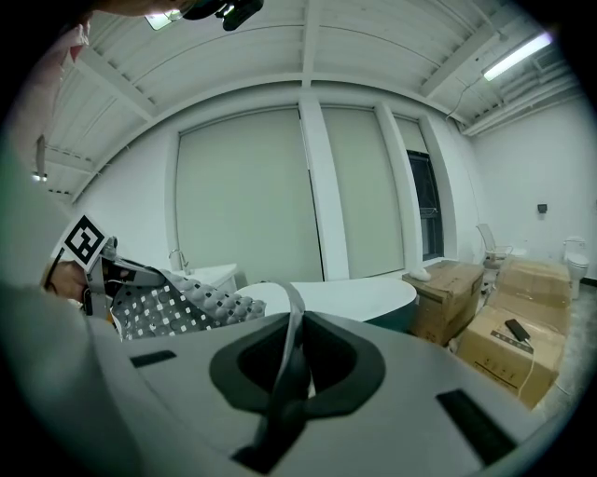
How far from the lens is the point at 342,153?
1.388 m

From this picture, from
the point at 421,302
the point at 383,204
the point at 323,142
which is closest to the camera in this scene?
the point at 421,302

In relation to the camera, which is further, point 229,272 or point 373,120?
point 373,120

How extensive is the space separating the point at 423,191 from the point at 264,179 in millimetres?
2166

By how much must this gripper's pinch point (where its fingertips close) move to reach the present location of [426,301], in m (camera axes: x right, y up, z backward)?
(0.917, -0.381, -0.660)

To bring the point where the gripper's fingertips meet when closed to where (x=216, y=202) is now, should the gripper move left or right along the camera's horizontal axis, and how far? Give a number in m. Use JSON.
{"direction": "left", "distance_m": 0.866}

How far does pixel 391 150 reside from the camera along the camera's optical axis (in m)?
1.375

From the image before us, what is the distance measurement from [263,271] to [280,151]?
1286 mm

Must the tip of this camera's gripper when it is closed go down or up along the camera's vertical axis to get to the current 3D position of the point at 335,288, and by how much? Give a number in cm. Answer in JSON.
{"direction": "down", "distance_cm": 36.4}

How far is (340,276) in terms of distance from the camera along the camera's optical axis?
1.289 meters

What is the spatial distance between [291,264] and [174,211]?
4.777ft

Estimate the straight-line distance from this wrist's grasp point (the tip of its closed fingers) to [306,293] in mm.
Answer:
1149

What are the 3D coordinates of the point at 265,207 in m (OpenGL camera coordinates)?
(-0.348, 0.341, -1.373)

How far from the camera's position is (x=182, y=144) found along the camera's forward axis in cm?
126.7

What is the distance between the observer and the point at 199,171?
51.28 inches

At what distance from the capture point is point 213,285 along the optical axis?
30.35 inches

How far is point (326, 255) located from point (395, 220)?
96.8cm

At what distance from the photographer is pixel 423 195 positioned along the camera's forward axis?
1593 mm

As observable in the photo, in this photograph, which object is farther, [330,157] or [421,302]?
[330,157]

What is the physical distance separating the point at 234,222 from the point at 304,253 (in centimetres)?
78.4

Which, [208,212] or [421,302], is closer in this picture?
[421,302]

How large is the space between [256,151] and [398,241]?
190.9cm

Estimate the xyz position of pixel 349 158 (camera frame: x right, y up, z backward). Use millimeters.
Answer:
(547, 918, -1395)

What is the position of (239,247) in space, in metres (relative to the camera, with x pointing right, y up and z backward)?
(-0.617, -0.063, -1.368)

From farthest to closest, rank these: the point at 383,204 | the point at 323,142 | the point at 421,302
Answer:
the point at 383,204 > the point at 323,142 > the point at 421,302

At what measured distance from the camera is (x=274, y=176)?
53.77 inches

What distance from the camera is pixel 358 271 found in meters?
1.455
